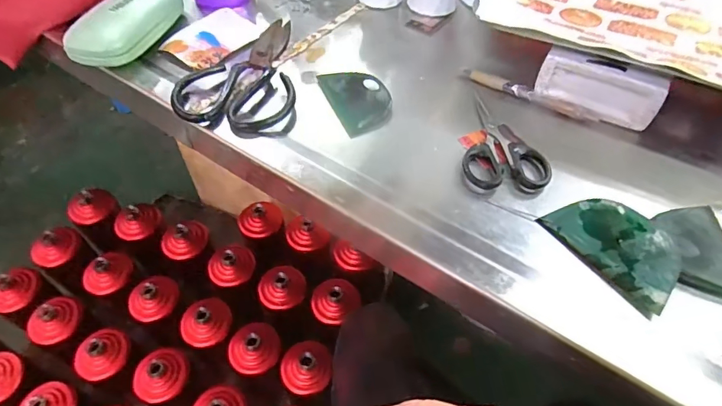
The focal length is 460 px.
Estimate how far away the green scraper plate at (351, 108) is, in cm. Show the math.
Edge pixels: (338, 72), (373, 130)
Actual size ≈ 6.6 cm
Size in pixels = √((373 − 338)² + (130 − 72)²) = 68 px
Depth = focal length × actual size / size in pixels = 460 × 6.6 / 68 = 44.6 cm
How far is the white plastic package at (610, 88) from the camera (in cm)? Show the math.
Edge pixels: (540, 67), (661, 107)
Actual size ≈ 11.6 cm
Size in pixels = √((661 − 540)² + (107 − 67)²) = 127 px
Depth = focal length × actual size / size in pixels = 460 × 11.6 / 127 = 42.0 cm
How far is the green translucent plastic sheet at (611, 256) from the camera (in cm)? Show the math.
Edge pixels: (547, 214), (660, 313)
Actual size ≈ 10.9 cm
Size in pixels = √((660 − 547)² + (313 − 214)²) = 150 px
Depth = focal length × actual size / size in pixels = 460 × 10.9 / 150 = 33.4 cm
